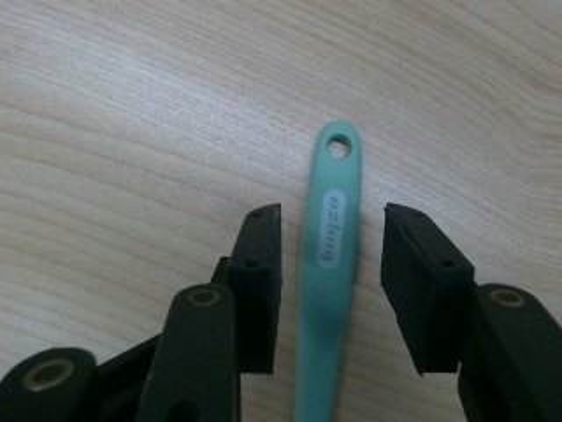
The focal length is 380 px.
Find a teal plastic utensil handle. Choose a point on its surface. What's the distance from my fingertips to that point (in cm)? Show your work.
Where the fingertips would meet: pixel (331, 240), depth: about 11.2 cm
Teal plastic utensil handle: pixel (334, 194), depth: about 12.0 cm
Forward = object depth - fingertip depth = 12.0 - 11.2 = 0.8 cm
Right of the fingertips: about 0.2 cm
Down from the fingertips: about -1.4 cm
Total distance = sqrt(forward^2 + right^2 + down^2) = sqrt(0.8^2 + 0.2^2 + (-1.4)^2) = 1.6 cm
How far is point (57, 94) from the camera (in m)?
0.13
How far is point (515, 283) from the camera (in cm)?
12.8
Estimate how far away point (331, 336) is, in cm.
12.2
